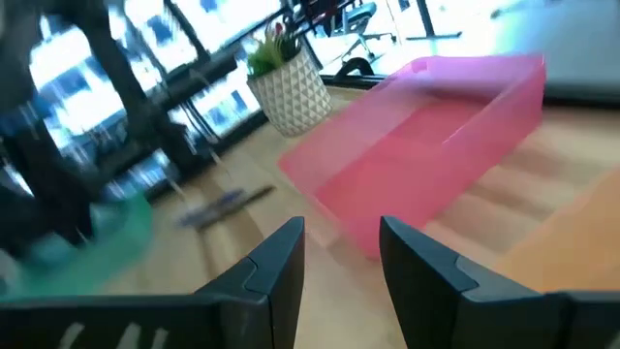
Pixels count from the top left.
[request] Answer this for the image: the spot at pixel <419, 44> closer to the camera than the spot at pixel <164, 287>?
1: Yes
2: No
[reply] 2
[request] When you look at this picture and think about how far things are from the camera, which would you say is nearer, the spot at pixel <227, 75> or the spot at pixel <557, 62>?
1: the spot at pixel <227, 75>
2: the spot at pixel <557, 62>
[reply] 1
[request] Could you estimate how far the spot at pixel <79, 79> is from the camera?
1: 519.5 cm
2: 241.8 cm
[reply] 2
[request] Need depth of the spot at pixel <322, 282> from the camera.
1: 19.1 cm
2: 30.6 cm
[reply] 2
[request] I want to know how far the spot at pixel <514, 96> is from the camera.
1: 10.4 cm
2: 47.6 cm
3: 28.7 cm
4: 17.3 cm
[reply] 3
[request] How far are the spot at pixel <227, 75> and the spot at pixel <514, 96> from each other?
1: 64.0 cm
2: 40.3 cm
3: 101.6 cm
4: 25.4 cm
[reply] 3
